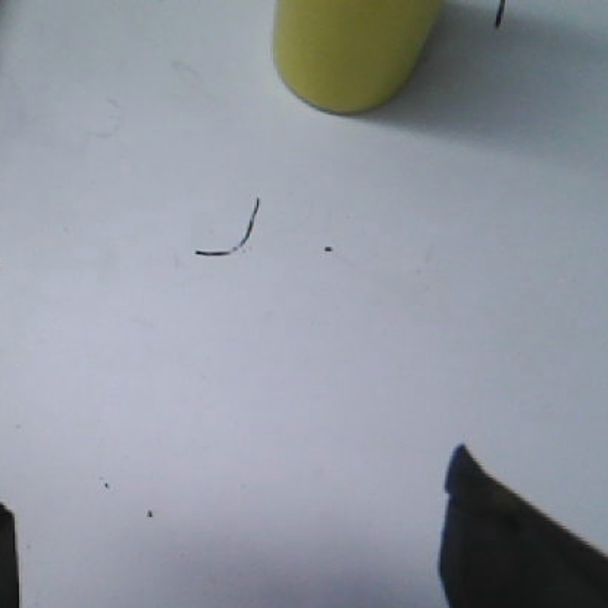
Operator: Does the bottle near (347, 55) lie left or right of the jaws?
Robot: The side of the gripper that the bottle near (347, 55) is on is the right.
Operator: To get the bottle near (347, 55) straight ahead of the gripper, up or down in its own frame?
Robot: In the gripper frame, the vertical direction toward the bottle near (347, 55) is up.
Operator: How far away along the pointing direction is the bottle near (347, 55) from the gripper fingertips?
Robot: The gripper's remaining advance to be level with the bottle near (347, 55) is 197 mm.
